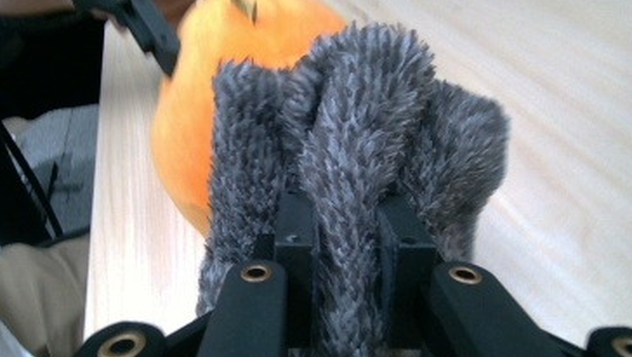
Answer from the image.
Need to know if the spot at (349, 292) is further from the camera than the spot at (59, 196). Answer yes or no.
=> No.
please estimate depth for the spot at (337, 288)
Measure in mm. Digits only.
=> 82
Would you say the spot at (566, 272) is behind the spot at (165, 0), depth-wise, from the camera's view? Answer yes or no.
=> No.
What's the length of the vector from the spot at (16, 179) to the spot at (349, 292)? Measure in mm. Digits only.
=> 505
